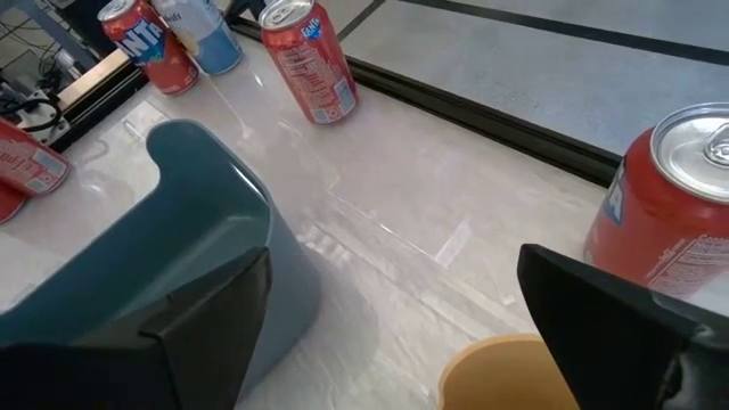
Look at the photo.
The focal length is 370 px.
660 mm — is the surface at (551, 104) closer than that to the camera? no
Farther one, the surface at (283, 169) or the surface at (493, 41)? the surface at (493, 41)
From this vantage point, how far off is the surface at (29, 286) in millimetres? Roughly is fine. about 424 mm
